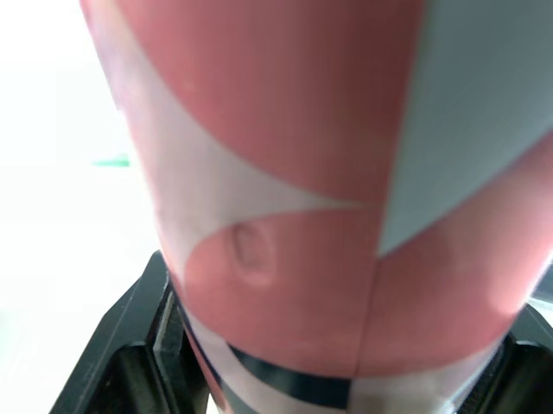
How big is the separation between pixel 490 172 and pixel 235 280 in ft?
0.127

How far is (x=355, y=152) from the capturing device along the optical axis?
4.0 centimetres

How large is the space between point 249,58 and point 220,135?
1.0 cm

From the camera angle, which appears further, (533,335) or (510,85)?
(533,335)

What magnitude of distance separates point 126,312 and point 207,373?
2.0cm

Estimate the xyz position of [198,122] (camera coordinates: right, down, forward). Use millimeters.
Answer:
(-10, -11, 43)

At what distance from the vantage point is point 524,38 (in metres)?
0.036

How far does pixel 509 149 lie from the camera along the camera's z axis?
4.2cm

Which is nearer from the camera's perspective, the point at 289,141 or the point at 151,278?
the point at 289,141

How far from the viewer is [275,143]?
0.041m

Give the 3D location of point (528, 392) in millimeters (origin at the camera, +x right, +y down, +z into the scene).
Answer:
(46, 33, 61)

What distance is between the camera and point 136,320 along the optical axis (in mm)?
62

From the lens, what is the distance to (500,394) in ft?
0.210

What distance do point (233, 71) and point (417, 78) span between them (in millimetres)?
21

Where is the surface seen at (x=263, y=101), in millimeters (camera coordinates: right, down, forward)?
(-2, -13, 39)

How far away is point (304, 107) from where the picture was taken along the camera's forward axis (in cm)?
3.9

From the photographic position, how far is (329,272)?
0.048 metres

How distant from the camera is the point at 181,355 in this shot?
6.1 cm

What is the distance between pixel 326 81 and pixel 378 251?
0.023m

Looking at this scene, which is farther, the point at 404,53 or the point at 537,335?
the point at 537,335

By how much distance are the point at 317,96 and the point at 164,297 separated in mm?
50
